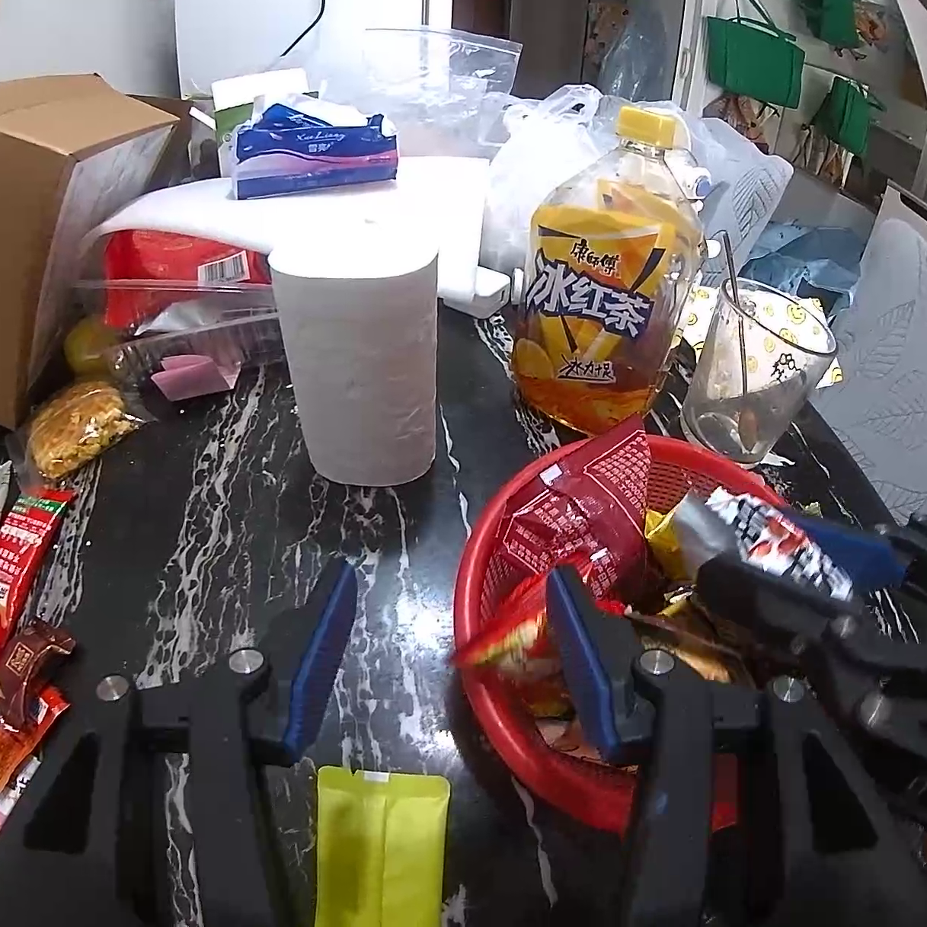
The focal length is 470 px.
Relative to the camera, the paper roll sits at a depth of 6.8 inches.
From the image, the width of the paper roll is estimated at 2.8 inches.
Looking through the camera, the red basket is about 4.3 inches away.
